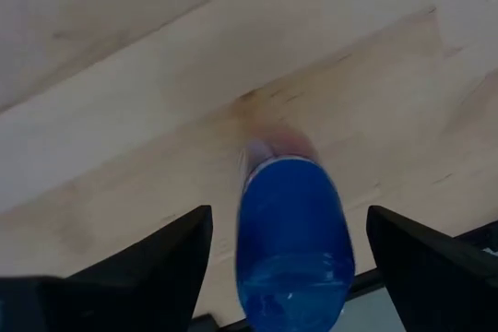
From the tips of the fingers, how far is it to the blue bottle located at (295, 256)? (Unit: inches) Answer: 0.7 in
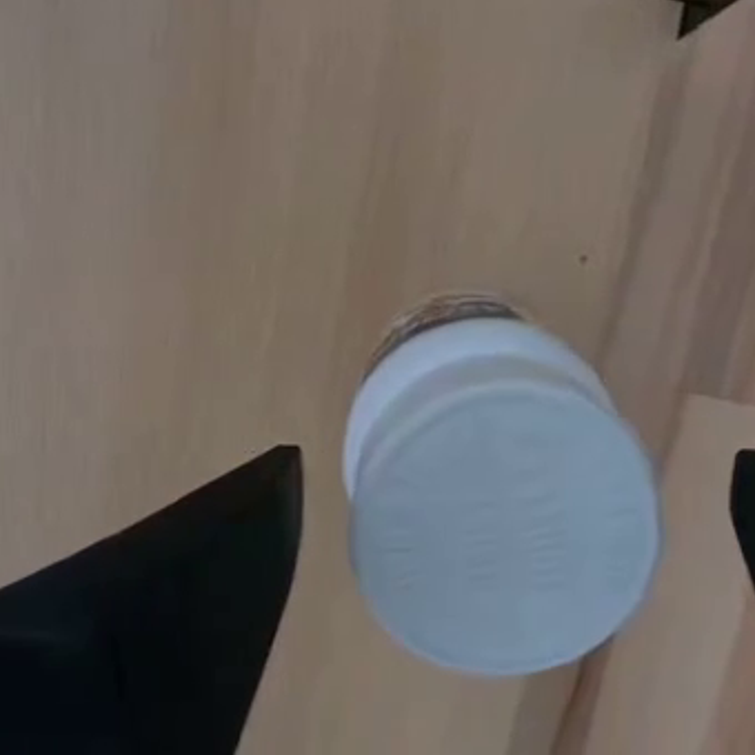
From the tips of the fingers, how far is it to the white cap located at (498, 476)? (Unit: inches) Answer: 0.7 in
